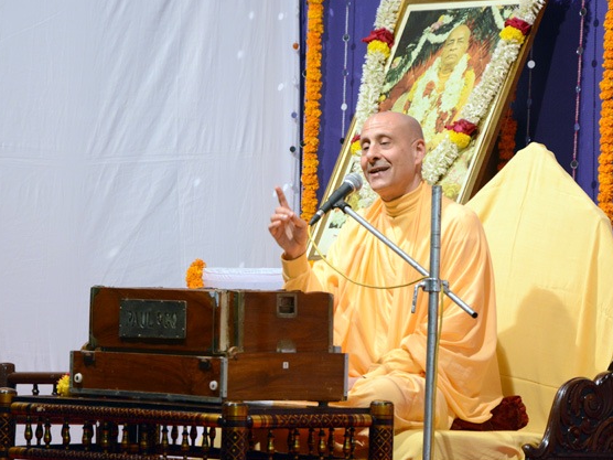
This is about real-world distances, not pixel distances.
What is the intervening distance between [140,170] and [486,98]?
2381mm

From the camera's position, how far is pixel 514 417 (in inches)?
304

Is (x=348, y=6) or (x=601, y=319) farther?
(x=348, y=6)

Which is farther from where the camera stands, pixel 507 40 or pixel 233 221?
pixel 233 221

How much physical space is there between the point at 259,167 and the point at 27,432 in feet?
18.6

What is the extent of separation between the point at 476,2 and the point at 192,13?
2024mm

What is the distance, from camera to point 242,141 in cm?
1238

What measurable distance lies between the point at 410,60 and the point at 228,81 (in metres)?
1.49

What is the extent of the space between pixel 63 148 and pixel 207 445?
17.8 ft

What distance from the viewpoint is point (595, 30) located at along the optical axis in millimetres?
10310

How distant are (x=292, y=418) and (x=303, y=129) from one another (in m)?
6.46

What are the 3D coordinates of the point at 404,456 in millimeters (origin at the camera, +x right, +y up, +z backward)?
(300, -696, -6913)

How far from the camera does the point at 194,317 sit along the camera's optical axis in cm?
650

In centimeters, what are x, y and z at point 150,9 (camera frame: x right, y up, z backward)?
(-83, 118, -1204)

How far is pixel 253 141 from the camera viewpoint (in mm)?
12450

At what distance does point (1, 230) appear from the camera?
11.2m

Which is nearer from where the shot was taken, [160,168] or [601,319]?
[601,319]

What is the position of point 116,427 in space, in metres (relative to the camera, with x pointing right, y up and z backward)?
(-0.56, -0.58, -6.60)

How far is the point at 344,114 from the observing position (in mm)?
12275

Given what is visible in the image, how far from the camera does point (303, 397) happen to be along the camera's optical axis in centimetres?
666

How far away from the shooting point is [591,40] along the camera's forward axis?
10.3 metres

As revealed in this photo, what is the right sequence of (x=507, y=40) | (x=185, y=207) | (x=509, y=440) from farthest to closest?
(x=185, y=207)
(x=507, y=40)
(x=509, y=440)

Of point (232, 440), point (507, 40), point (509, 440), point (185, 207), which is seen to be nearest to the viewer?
point (232, 440)
